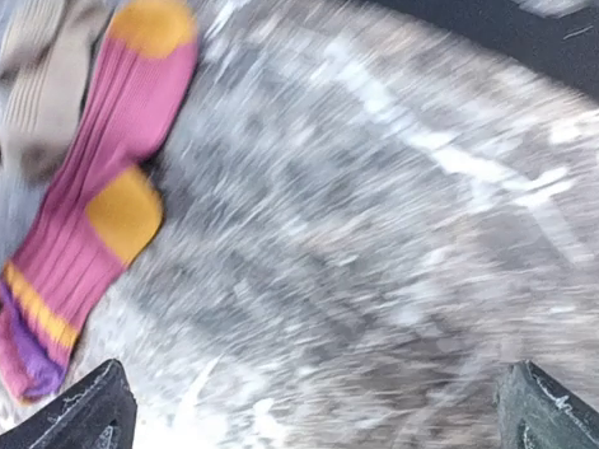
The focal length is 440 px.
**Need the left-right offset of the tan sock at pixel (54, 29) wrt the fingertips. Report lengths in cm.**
21.9 to the left

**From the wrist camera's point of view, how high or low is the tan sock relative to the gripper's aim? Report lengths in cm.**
6.2 up

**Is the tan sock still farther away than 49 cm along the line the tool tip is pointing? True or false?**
false

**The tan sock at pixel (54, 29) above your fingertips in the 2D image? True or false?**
true

